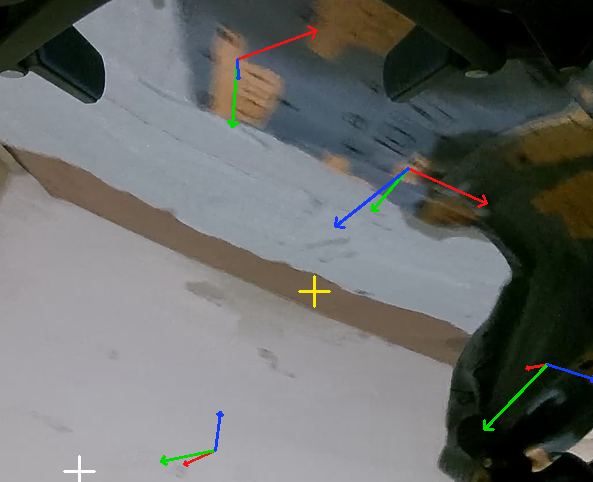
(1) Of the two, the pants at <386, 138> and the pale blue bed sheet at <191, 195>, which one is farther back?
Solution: The pale blue bed sheet.
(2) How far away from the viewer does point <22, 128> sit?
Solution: Around 20 inches.
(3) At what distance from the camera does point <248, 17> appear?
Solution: Around 8 inches.
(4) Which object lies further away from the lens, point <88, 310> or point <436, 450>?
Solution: Point <436, 450>.
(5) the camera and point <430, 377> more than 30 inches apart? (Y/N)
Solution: Y.
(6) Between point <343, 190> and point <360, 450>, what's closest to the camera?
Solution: Point <343, 190>.
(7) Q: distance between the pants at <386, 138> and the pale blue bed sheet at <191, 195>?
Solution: Around 12 inches.
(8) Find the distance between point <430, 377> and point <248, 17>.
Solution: Around 68 inches.
